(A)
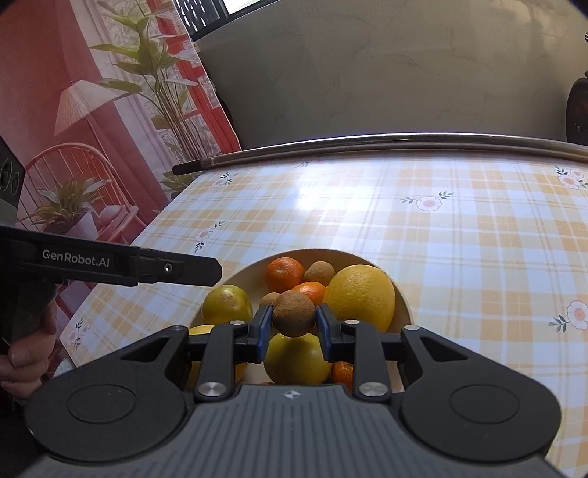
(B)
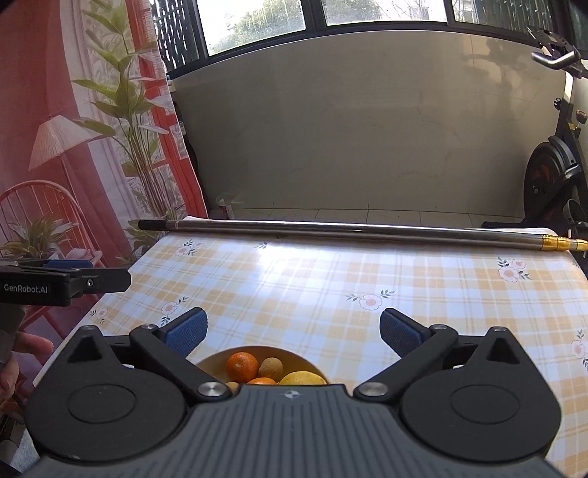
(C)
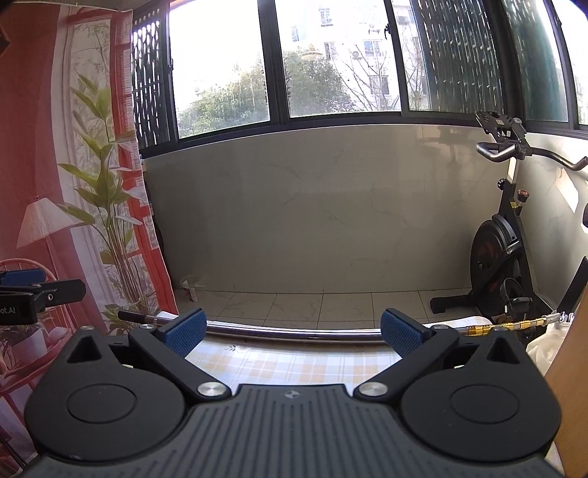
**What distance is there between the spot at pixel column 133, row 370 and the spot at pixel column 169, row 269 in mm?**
Around 2006 mm, point to point.

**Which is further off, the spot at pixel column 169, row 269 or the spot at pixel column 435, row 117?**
The spot at pixel column 169, row 269 is the farther one.

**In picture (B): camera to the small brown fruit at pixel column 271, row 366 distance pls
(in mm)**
Somewhere near 279 mm.

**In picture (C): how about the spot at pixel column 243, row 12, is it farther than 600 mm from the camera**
Yes

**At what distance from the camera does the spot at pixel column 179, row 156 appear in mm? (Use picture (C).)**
Estimated at 1557 mm.

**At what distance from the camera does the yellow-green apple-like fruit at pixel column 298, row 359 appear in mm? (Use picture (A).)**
It's about 153 mm away.

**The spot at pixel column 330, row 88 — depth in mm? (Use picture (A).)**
I'd say 1289 mm.

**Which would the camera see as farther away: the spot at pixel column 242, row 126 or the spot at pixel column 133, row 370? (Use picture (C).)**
The spot at pixel column 242, row 126 is further away.

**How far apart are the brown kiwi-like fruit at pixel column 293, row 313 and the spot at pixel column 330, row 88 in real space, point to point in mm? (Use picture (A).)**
Looks like 1455 mm.

